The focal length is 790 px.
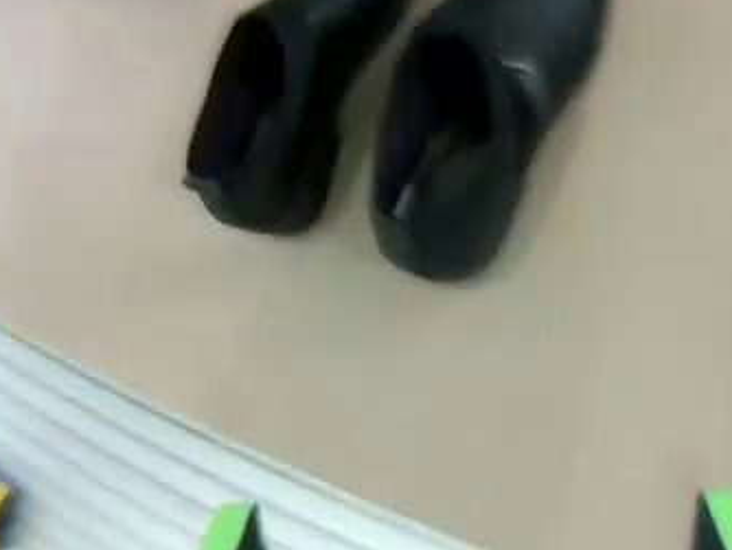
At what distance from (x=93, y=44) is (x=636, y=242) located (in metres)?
0.467

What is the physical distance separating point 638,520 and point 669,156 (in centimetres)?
21.2

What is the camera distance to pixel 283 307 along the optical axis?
525 mm

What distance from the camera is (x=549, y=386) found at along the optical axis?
0.450m

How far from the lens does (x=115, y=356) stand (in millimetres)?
578

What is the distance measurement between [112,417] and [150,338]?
8.59 inches

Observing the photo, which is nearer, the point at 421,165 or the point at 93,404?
the point at 421,165

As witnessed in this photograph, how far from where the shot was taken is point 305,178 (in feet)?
1.579

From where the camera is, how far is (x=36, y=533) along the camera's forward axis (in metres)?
0.772

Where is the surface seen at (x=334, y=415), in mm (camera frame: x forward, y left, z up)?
(502, 21, -89)

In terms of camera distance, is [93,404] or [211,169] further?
[93,404]

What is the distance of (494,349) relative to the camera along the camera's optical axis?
0.466m

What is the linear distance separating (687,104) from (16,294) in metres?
0.532

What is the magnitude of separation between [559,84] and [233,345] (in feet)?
0.895

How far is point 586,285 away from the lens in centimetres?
44.8

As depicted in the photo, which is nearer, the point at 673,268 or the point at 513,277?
the point at 673,268

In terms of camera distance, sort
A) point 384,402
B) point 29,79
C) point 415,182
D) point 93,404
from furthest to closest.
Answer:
point 93,404
point 29,79
point 384,402
point 415,182

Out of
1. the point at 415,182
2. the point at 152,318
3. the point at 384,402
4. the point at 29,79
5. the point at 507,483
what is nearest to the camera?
the point at 415,182

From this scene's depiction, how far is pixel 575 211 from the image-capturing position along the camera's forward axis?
456 millimetres

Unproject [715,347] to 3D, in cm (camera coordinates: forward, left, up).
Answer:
(41.4, -19.4, -4.0)

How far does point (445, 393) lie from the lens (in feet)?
1.556

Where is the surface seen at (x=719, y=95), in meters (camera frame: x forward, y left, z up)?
(0.428, -0.205, 0.107)

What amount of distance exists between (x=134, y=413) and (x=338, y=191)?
1.136 feet
